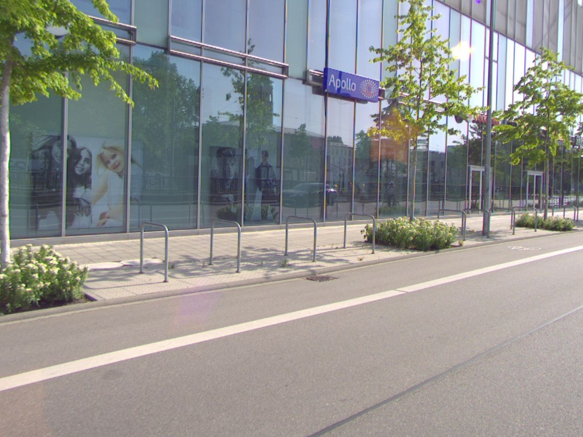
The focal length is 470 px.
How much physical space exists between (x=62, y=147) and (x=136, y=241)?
2562 millimetres

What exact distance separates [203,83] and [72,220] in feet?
15.3

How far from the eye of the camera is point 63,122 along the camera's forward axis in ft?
35.9

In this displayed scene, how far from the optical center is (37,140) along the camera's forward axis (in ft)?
32.1

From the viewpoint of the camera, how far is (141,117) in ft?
199

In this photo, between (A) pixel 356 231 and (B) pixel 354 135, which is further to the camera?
(B) pixel 354 135

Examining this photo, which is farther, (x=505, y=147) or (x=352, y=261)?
(x=505, y=147)

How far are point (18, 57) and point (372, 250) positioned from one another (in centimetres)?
825

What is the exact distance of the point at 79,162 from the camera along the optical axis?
36.8 feet

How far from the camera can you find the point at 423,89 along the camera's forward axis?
1298 cm

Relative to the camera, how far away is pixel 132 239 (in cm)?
1097

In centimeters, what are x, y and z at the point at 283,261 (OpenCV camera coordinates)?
(-16, 79, 926)

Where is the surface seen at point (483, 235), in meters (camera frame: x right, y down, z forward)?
(5.96, 0.50, 15.36)

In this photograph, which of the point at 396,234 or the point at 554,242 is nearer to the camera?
the point at 396,234

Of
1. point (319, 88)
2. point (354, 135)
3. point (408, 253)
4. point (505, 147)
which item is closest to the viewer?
point (408, 253)

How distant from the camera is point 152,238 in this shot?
1126cm

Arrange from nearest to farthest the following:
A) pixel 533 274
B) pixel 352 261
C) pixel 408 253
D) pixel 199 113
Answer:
pixel 533 274 < pixel 352 261 < pixel 408 253 < pixel 199 113

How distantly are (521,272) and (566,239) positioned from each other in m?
7.42

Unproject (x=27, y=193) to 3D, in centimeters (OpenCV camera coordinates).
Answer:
(-1226, -109, 2121)

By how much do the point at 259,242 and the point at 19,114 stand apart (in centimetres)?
654

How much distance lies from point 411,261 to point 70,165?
8134mm

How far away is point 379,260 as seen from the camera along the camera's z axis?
10259mm

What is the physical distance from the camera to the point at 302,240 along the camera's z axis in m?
12.3
